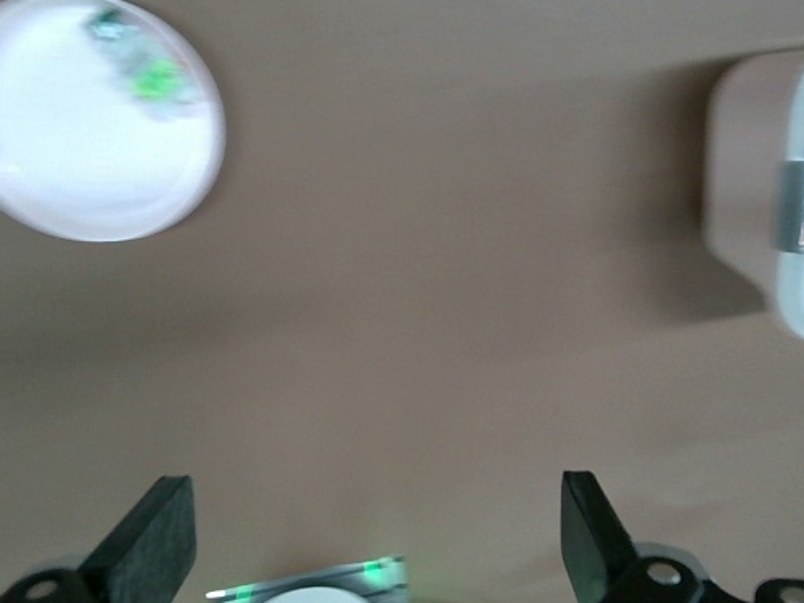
Input: As the gripper's camera sees it, which way, up or down, to aim at the plate located at (82,124)? Return JSON.
Output: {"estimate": "up"}
Input: How far does the plate located at (82,124) sit to either side of the jaws in mm? Return JSON. Use signs: + is right.
Output: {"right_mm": -252}
Input: how far do I still have to push forward to be even with the plate located at (82,124)
Answer in mm. Return JSON.
Output: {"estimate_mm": 326}
